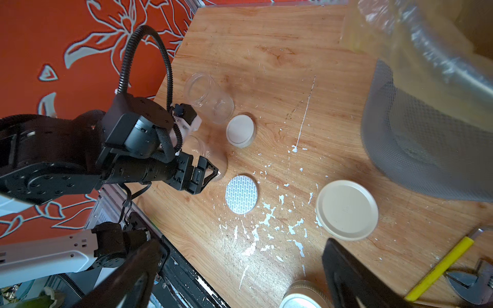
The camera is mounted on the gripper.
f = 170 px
> The lid at (346, 204), left or right of the fingertips, and how much (millimeters)? Answer in JSON. Positive means right.
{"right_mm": 158}
> How deep is the lid at (346, 204) relative to the fingertips, in the gripper's pointing direction (millimeters)? Answer in JSON.
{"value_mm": 138}
